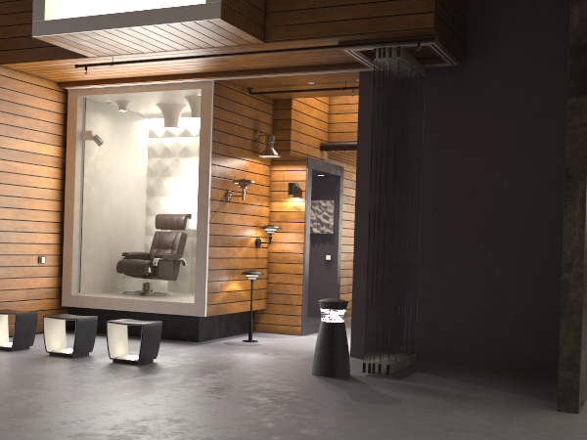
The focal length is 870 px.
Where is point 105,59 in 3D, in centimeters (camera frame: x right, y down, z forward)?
(-198, -169, 905)

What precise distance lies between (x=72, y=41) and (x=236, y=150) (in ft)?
8.98

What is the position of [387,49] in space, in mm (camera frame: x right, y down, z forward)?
(891, -1622, 8401)

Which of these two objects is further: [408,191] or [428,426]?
[408,191]

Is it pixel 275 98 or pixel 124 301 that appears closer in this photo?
pixel 124 301

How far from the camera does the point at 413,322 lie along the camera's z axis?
8651 millimetres

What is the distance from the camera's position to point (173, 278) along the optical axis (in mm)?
11109

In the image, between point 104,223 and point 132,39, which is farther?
point 104,223

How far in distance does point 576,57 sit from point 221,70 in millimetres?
4155

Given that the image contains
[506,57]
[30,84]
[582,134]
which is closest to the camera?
[582,134]

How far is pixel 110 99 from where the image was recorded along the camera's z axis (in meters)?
10.7

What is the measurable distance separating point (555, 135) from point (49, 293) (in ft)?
19.7

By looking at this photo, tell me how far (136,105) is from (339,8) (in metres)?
4.06

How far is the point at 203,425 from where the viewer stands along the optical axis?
215 inches

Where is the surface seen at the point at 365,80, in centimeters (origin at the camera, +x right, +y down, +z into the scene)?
(75, -147, 931)

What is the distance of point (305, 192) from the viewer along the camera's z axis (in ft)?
36.8

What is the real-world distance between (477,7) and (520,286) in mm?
2817

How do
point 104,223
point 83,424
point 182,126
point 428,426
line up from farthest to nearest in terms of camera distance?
point 182,126
point 104,223
point 428,426
point 83,424

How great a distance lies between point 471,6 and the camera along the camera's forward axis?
892 cm

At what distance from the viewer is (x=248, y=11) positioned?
25.9ft

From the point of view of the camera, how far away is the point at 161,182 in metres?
12.0

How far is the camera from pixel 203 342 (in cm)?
999

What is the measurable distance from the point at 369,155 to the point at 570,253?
311 cm
